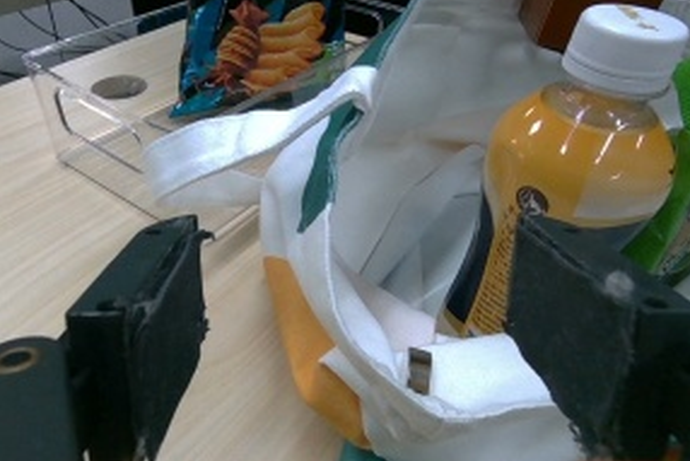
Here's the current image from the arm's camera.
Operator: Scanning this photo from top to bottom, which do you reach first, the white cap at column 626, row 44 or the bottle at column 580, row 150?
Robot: the white cap
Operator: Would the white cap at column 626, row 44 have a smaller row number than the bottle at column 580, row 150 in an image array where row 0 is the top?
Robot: yes
